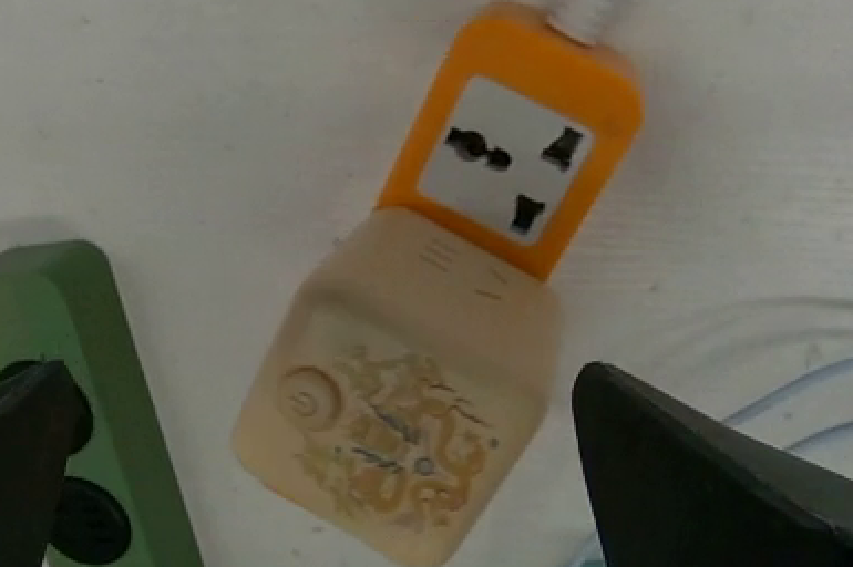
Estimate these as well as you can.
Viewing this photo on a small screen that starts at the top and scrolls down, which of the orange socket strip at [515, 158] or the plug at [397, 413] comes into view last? The plug
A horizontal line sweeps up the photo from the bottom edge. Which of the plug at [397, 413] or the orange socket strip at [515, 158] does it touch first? The plug
